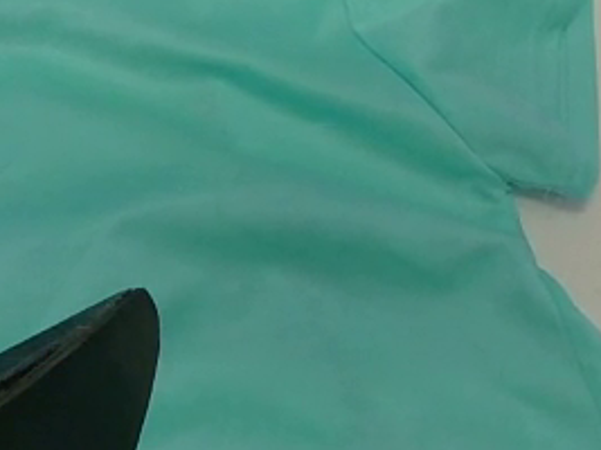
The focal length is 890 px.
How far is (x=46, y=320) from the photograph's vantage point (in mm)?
378

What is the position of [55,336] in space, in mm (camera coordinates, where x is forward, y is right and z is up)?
(125, -32, -15)

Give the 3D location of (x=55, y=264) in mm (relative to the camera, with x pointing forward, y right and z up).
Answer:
(387, -101, -16)

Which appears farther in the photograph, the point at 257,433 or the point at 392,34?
the point at 392,34

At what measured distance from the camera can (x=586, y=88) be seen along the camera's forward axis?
1.447ft

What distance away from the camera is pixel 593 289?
1.324 ft

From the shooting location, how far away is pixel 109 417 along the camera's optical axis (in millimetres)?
132

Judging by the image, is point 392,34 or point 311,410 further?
point 392,34

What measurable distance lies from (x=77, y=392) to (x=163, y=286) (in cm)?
26.7

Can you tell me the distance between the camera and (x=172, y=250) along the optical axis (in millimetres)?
392

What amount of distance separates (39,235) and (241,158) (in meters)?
0.091

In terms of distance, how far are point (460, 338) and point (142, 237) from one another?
0.475ft

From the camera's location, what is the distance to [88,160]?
0.402 meters

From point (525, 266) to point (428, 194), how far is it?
0.056 meters

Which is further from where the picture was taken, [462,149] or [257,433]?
[462,149]

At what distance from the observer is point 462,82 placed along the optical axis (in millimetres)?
415

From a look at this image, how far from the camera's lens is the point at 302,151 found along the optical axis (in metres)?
0.410

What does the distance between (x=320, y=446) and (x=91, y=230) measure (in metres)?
0.134

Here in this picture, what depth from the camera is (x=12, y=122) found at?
1.318 ft

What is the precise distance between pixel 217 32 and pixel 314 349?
0.151 m

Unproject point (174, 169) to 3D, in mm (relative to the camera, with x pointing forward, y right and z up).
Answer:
(403, -54, 25)
